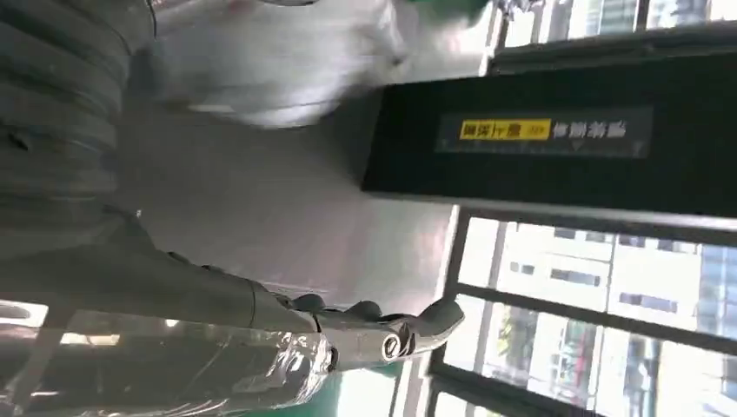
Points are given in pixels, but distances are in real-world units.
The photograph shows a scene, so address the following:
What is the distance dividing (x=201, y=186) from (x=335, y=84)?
0.18m

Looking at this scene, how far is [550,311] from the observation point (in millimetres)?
2215

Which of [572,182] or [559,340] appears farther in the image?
[559,340]

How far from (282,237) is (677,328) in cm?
233.6

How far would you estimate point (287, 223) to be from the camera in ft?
1.18

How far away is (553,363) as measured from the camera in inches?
84.30

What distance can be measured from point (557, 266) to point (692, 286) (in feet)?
2.10

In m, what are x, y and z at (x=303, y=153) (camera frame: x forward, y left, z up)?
(0.367, 0.064, 0.057)

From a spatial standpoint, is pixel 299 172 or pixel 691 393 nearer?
pixel 299 172

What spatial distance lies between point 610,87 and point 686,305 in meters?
2.22

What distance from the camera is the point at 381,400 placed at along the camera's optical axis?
68.9cm

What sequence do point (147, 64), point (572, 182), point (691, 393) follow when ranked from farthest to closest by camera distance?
point (691, 393), point (572, 182), point (147, 64)

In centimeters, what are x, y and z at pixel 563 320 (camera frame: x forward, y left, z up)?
(217.9, -113.5, -63.5)

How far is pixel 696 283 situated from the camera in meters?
1.94

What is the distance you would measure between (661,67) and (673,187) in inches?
4.18

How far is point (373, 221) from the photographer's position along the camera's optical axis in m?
0.51

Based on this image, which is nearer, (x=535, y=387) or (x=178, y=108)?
(x=178, y=108)

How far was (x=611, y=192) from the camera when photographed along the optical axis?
1.038ft

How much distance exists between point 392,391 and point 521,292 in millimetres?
1871

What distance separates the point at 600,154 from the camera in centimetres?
32.7

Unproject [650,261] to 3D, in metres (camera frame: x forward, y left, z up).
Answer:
(2.069, -1.564, -0.276)

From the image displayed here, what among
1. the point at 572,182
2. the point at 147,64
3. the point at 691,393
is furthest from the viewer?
the point at 691,393

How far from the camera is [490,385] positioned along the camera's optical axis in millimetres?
2223
